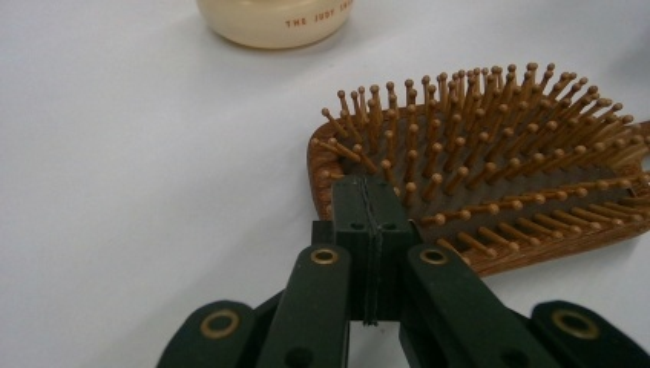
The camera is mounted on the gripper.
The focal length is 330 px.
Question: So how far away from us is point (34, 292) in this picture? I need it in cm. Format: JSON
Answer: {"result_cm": 11.7}

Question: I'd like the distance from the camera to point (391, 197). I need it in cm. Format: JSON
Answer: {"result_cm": 9.1}

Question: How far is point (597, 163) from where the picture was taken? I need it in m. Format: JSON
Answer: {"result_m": 0.132}

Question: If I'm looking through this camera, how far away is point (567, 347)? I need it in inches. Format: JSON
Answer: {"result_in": 2.0}

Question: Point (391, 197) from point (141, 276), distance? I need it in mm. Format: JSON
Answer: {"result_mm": 96}

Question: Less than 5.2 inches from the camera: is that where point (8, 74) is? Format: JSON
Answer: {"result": false}

